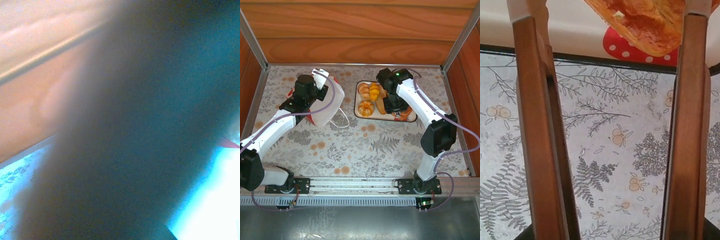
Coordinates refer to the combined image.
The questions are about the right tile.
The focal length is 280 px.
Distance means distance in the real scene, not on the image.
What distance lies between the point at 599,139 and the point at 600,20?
0.344ft

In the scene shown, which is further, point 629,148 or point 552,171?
point 629,148

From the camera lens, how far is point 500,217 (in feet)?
0.884

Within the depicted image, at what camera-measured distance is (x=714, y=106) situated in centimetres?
27.2

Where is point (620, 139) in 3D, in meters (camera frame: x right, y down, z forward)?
(0.020, 0.019, 0.265)

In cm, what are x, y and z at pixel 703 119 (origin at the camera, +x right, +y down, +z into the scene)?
(2.7, 0.0, 7.2)

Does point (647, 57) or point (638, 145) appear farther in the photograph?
point (638, 145)

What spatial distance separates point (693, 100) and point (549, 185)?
0.145 feet

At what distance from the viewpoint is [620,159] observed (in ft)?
0.895

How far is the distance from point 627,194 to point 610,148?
6.0cm

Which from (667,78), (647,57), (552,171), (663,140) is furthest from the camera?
(663,140)

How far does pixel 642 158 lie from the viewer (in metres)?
0.277

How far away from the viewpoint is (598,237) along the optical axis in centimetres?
30.2

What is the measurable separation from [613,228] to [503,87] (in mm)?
188

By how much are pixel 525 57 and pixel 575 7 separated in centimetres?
15.1

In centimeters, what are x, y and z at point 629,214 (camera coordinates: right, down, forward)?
(3.2, 10.5, 29.9)

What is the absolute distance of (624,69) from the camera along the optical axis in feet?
0.796

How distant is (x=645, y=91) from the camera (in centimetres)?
25.3

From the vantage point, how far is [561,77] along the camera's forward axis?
23.5 centimetres

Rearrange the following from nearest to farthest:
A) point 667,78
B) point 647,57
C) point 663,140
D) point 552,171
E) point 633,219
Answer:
point 552,171, point 647,57, point 667,78, point 663,140, point 633,219

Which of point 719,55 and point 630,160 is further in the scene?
point 630,160

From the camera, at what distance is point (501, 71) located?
0.225 m

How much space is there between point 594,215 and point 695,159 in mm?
241
